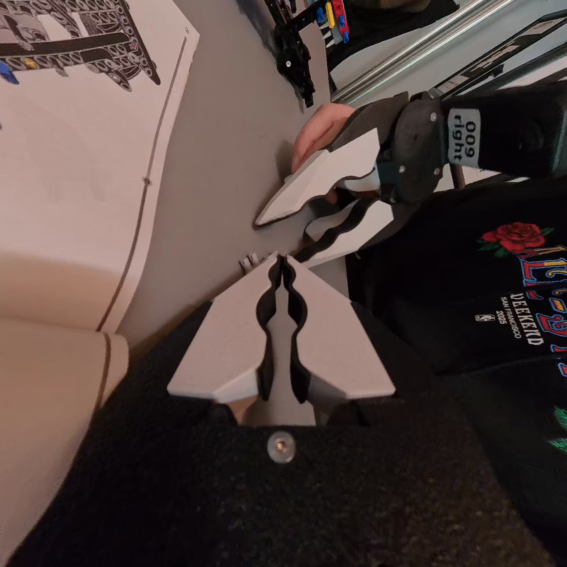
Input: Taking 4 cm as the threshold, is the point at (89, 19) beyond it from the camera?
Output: Yes
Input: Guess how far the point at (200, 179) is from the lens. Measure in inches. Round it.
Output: 5 in
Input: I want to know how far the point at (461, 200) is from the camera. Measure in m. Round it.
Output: 0.34 m
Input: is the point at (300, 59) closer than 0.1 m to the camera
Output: No
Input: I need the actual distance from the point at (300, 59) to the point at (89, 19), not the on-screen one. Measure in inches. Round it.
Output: 8 in
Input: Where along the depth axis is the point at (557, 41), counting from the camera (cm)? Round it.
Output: 217 cm
